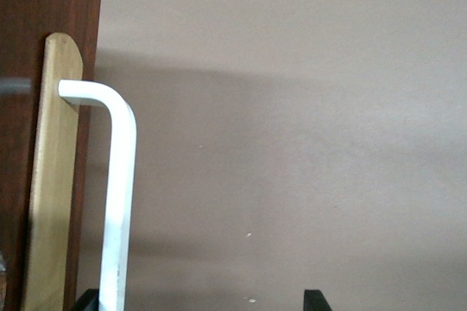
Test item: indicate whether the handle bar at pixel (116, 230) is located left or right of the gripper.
That's left.
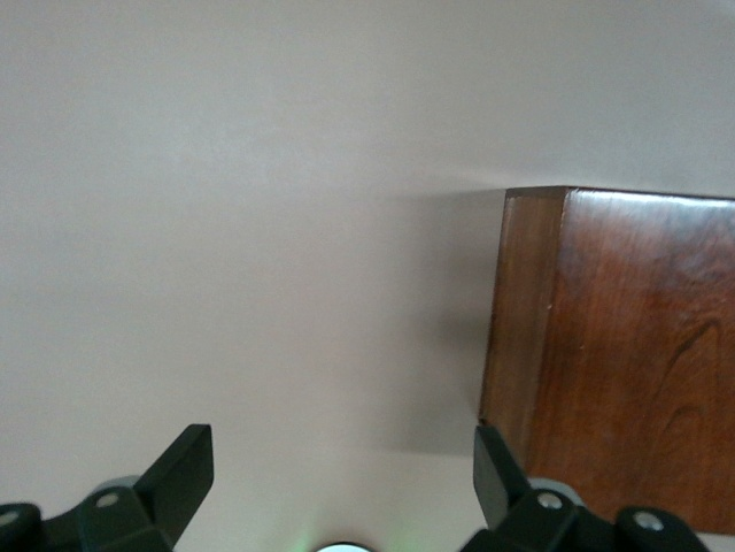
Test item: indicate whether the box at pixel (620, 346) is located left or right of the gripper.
That's right.
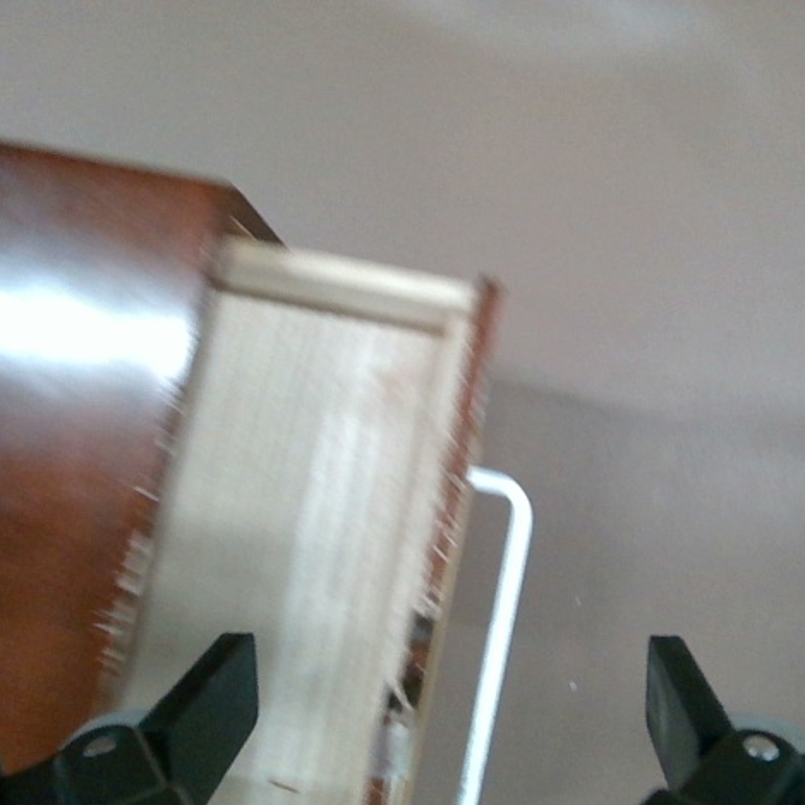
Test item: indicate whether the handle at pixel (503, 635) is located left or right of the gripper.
That's right.
